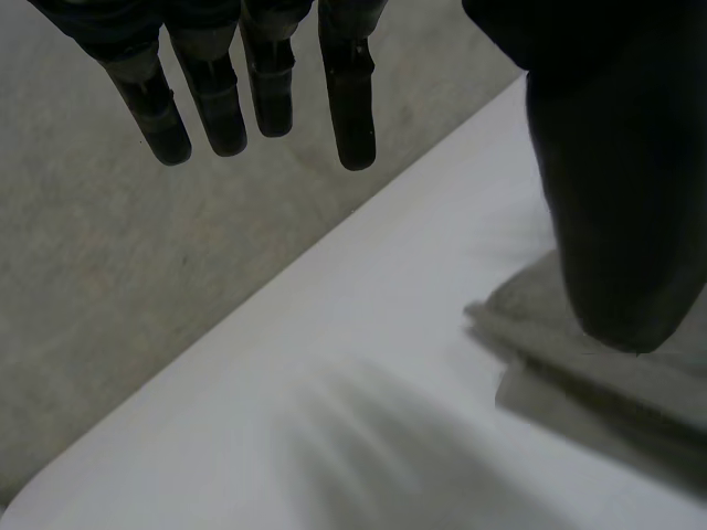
Farther one, pixel column 455, row 115 or pixel column 457, row 158?
pixel column 455, row 115
Seen from the camera, which is farther off, pixel column 176, row 434 or pixel column 152, row 404?
pixel column 152, row 404
I need to know which is nearer the camera, pixel column 506, row 76 or pixel column 345, row 215.
pixel column 345, row 215
Camera distance of pixel column 203, row 392, in mm?
481 mm
Pixel column 345, row 215 is how far from pixel column 176, row 434, in mm?
401 mm
